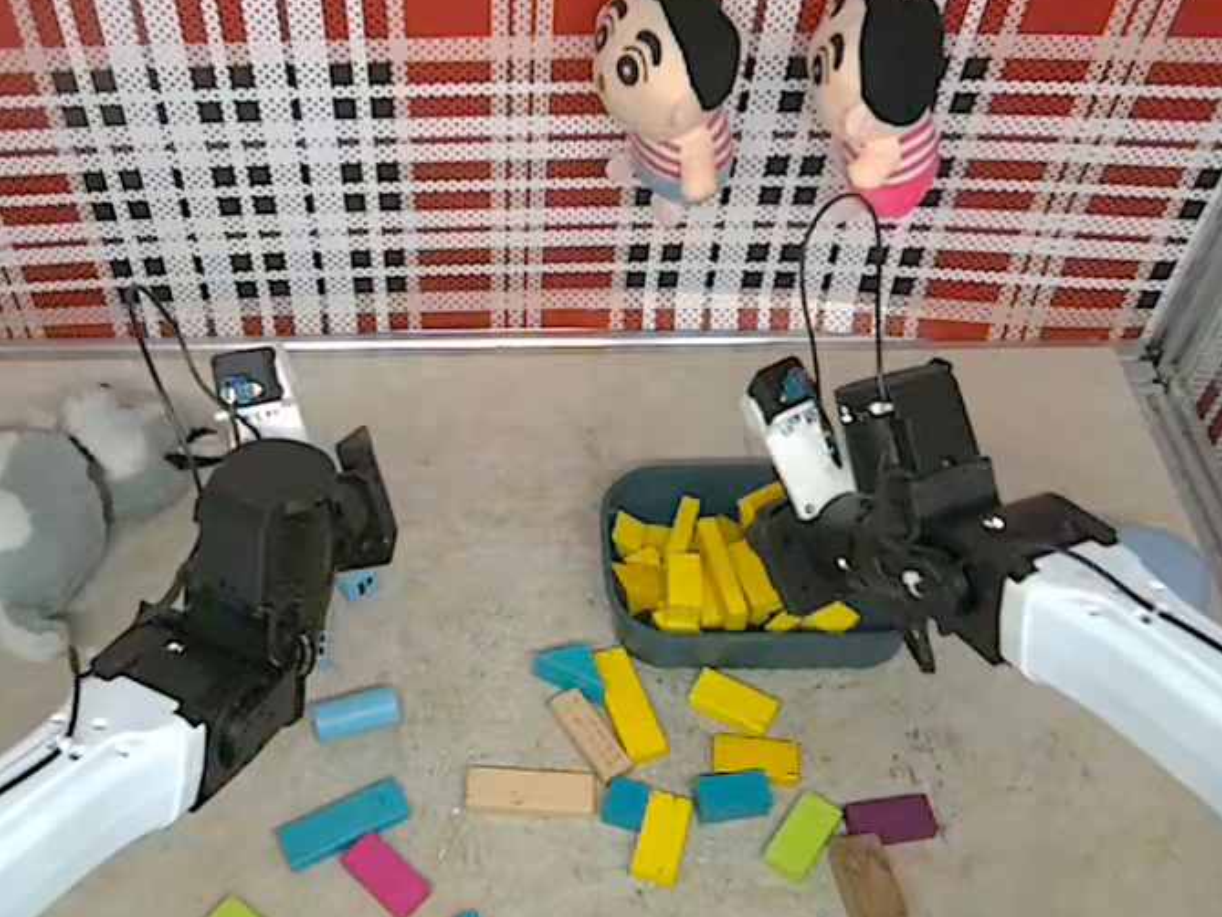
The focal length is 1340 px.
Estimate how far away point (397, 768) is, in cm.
96.8
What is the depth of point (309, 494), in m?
0.645
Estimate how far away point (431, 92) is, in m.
1.083
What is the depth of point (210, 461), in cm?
108.8
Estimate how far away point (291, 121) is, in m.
1.106
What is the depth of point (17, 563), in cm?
98.3
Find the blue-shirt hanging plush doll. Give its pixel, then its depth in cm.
(665, 52), 92.2 cm
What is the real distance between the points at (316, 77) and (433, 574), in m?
0.408
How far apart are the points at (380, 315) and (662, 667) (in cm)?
46.3
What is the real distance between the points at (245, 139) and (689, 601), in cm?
52.8
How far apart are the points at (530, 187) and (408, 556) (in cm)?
34.2
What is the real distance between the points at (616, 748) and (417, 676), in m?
0.162
